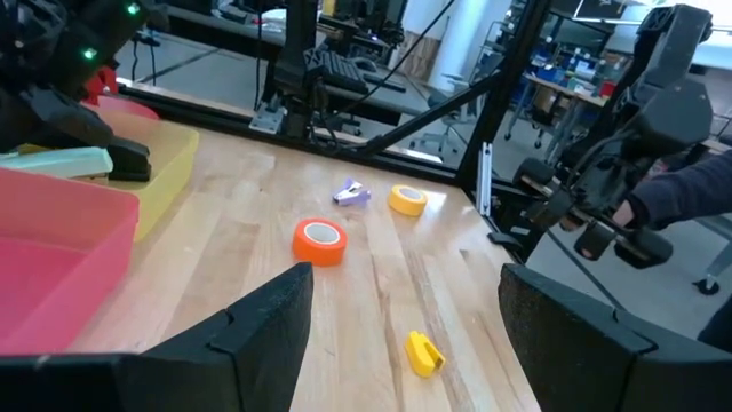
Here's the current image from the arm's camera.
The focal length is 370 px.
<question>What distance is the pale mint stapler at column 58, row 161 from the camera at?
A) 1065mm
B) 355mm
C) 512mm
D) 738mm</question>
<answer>B) 355mm</answer>
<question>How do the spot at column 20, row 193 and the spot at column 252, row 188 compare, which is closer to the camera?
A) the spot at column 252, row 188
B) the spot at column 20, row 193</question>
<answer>B) the spot at column 20, row 193</answer>
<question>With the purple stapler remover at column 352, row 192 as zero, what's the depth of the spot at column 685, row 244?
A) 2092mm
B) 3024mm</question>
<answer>B) 3024mm</answer>
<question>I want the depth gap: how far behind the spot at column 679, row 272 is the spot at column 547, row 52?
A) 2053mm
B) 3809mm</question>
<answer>A) 2053mm</answer>
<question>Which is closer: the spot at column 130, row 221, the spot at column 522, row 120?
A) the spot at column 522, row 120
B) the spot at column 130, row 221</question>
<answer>B) the spot at column 130, row 221</answer>
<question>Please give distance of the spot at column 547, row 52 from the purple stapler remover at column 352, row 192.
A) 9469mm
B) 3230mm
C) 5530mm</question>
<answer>C) 5530mm</answer>
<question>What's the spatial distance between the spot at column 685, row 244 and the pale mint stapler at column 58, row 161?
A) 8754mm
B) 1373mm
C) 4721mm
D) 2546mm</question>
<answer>C) 4721mm</answer>
